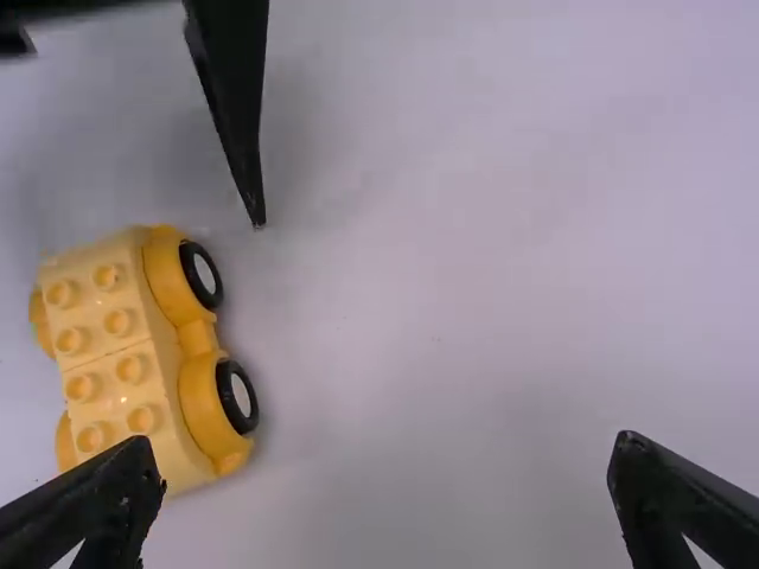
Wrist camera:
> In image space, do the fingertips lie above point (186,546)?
yes
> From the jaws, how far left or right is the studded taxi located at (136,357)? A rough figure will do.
left 0.08 meters
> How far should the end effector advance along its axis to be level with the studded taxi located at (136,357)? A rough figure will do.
roughly 0.05 meters
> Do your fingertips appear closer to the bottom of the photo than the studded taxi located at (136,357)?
yes
